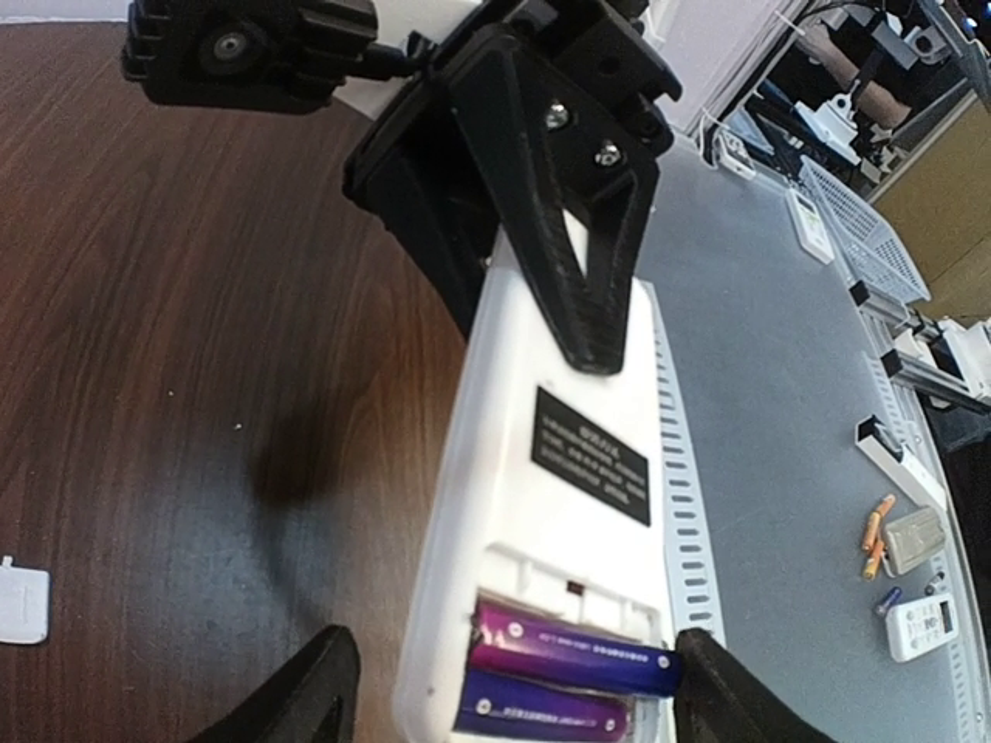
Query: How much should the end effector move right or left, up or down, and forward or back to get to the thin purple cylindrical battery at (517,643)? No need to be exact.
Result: 0 mm right, 24 mm up and 15 mm back, relative to the hand.
